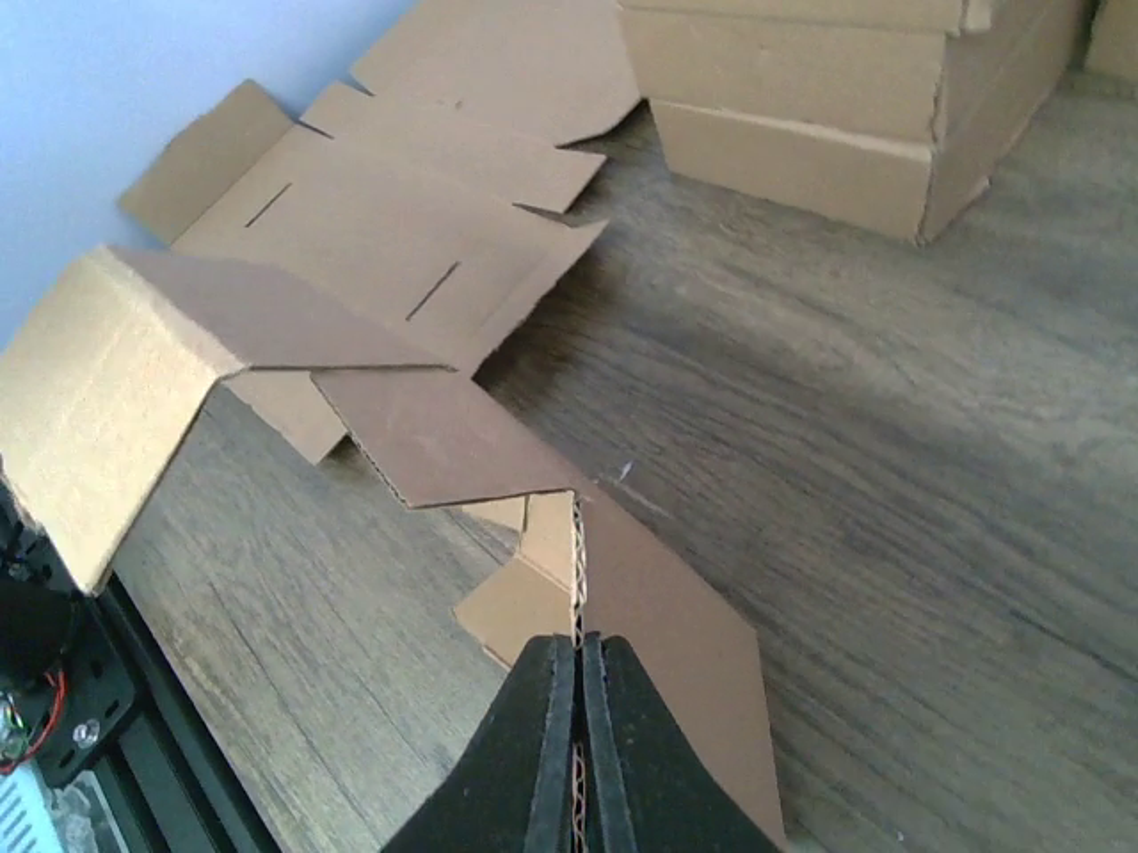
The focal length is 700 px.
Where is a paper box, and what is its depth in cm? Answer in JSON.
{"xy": [895, 84], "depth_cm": 32.4}
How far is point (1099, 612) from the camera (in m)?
0.277
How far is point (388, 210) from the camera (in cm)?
58.1
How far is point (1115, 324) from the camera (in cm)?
33.1
